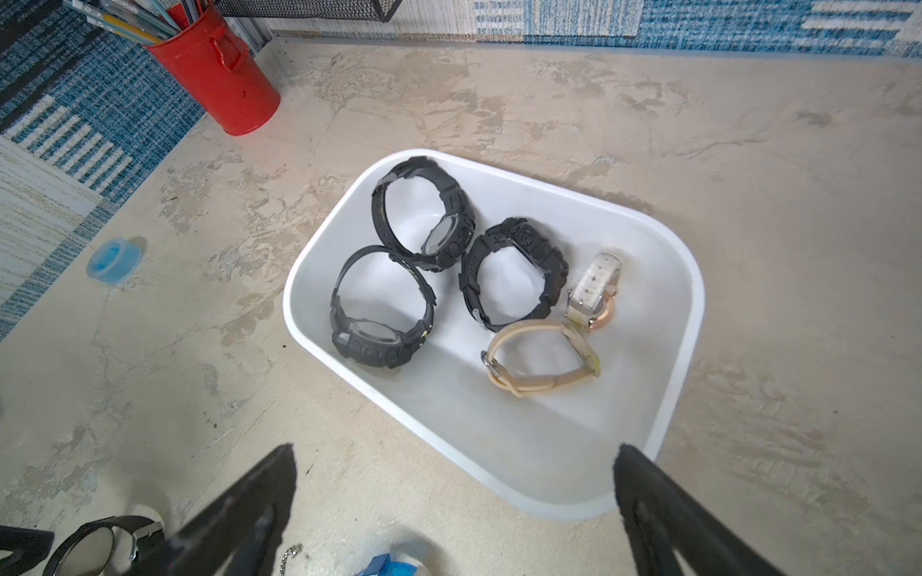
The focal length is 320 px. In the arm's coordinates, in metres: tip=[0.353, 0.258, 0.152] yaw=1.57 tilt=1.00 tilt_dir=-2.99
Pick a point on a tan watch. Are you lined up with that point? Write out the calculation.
Tan watch: at (520, 385)
Going straight down, the gripper lands at: (490, 475)
Error right in the picture ≈ 0.015 m
Error up in the picture ≈ 0.052 m
Picture right, in the arm's axes = (cos(yaw), sin(yaw)) = (cos(1.57), sin(1.57)) = (0.001, 1.000)
Picture up, in the arm's axes = (-sin(yaw), cos(yaw)) = (-1.000, 0.001)
Move = error right · picture right + error up · picture up = 0.015 · (0.001, 1.000) + 0.052 · (-1.000, 0.001) = (-0.052, 0.015) m
Target = tip + move = (0.353, 0.258) + (-0.052, 0.015) = (0.301, 0.273) m
Distance to move = √((-0.052)² + 0.015²) = 0.054 m
Lined up (within 0.02 m)? 0.054 ≥ 0.02, so no
